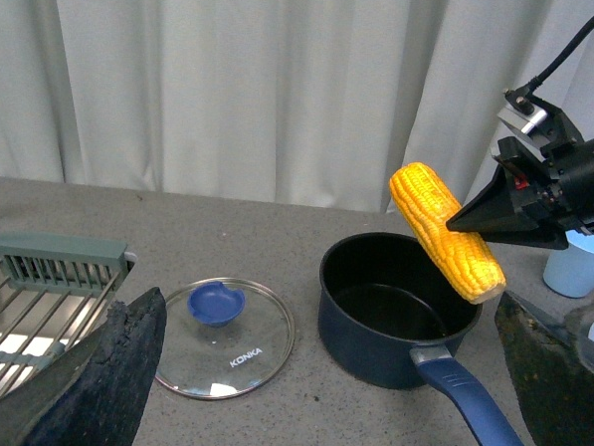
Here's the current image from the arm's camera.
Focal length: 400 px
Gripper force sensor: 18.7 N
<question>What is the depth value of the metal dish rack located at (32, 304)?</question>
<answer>Roughly 565 millimetres</answer>
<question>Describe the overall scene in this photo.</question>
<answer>A black gripper holds a yellow ear of corn over a dark pan with a blue handle on a grey speckled surface. A clear lid with a blue knob lies beside the pan, and a rack with metal slats is at the left. A pale curtain hangs behind, and part of a light blue object shows at the right edge.</answer>
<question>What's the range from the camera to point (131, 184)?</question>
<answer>Roughly 719 millimetres</answer>
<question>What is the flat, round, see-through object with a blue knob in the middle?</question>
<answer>A pot lid</answer>
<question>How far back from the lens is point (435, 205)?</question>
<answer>Roughly 346 millimetres</answer>
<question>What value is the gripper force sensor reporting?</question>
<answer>The gripper force sensor is reporting 18.7 N.</answer>
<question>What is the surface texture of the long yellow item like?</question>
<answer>It is bumpy, with rows of small raised kernels.</answer>
